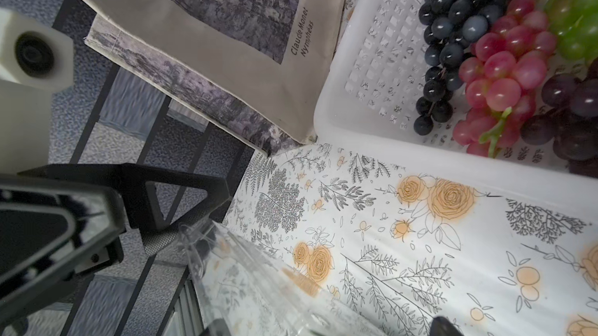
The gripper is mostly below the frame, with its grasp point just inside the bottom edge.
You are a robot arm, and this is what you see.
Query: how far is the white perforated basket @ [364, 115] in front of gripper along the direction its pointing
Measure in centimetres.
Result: 18.3 cm
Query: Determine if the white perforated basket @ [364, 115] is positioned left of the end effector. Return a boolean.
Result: false
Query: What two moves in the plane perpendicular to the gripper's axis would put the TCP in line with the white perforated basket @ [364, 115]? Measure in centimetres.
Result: 3.5 cm right, 3.2 cm up
